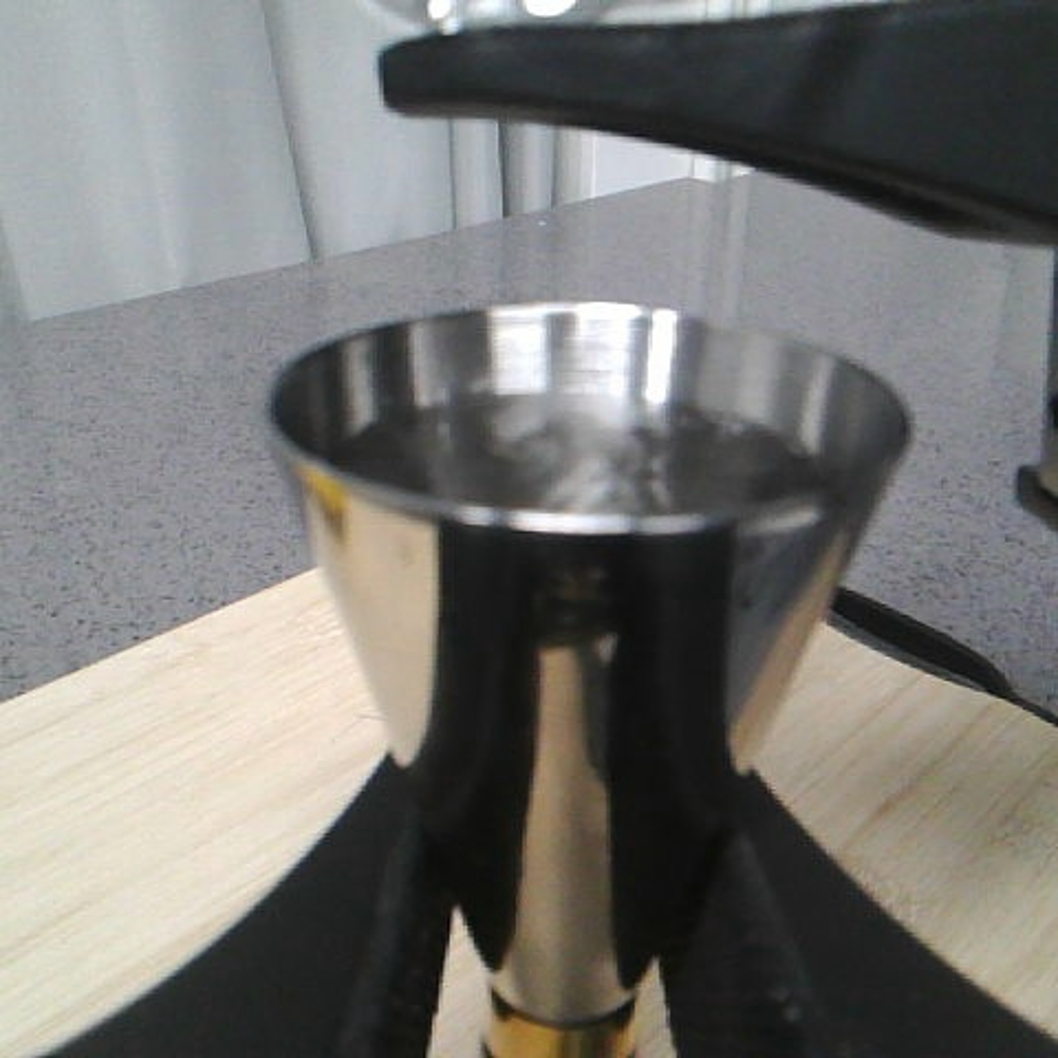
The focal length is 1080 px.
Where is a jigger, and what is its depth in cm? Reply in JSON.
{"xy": [512, 618], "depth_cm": 6.6}
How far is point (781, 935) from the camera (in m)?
0.075
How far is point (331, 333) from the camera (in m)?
0.570
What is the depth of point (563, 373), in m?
0.104
